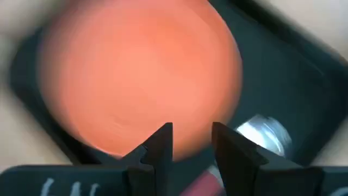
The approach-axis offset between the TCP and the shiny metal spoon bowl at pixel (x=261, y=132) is 11.7 cm.
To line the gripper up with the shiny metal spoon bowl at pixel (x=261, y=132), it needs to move 11.1 cm right.
